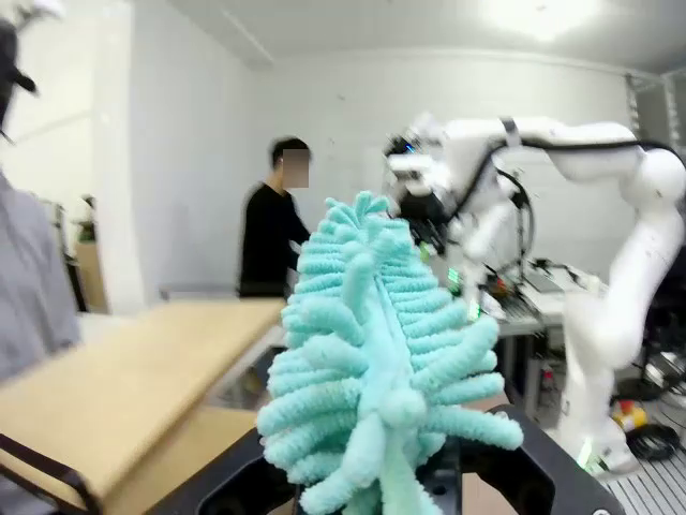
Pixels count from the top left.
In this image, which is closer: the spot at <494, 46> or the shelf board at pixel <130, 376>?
Should be the shelf board at pixel <130, 376>.
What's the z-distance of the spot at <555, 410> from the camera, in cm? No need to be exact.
Around 209 cm.
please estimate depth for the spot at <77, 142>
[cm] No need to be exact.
About 256 cm.
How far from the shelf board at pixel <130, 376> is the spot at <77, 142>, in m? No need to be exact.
Somewhere around 3.23 m.
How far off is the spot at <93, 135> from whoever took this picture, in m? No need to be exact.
About 1.61 m from the camera.
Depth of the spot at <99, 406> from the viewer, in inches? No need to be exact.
Its depth is about 9 in.
